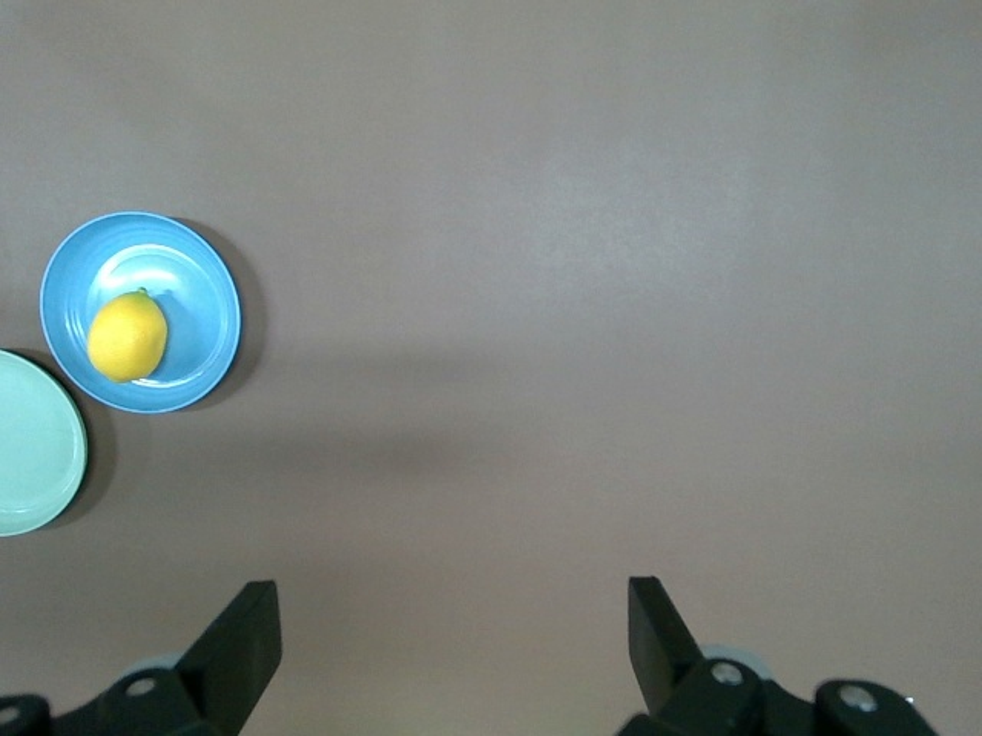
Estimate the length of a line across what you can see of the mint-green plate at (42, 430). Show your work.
Real size ≈ 16.4 cm
Edge pixels: (43, 370), (43, 525)
Apparent size = 525 − 370 = 155 px
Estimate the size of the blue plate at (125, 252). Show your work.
Real size ≈ 20.0 cm
Edge pixels: (140, 212), (140, 411)
Apparent size = 411 − 212 = 199 px
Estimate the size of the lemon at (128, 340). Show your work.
Real size ≈ 7.4 cm
Edge pixels: (104, 304), (150, 372)
Apparent size = √((150 − 104)² + (372 − 304)²) = 82 px
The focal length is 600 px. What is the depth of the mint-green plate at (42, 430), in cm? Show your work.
Depth = focal length × real size ÷ apparent size = 600 × 16.4 ÷ 155 = 63.5 cm
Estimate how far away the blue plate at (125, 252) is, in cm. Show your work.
Depth = focal length × real size ÷ apparent size = 600 × 20.0 ÷ 199 = 60.3 cm
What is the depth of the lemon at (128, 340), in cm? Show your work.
Depth = focal length × real size ÷ apparent size = 600 × 7.4 ÷ 82 = 54.1 cm
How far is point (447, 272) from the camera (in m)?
0.597
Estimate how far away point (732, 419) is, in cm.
61.0
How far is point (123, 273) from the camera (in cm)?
59.6
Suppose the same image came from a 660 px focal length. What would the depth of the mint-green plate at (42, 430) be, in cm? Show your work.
Depth = focal length × real size ÷ apparent size = 660 × 16.4 ÷ 155 = 69.8 cm
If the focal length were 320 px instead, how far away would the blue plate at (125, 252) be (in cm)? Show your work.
Depth = focal length × real size ÷ apparent size = 320 × 20.0 ÷ 199 = 32.2 cm
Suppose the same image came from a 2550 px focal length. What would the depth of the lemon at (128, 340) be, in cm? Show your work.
Depth = focal length × real size ÷ apparent size = 2550 × 7.4 ÷ 82 = 230.1 cm
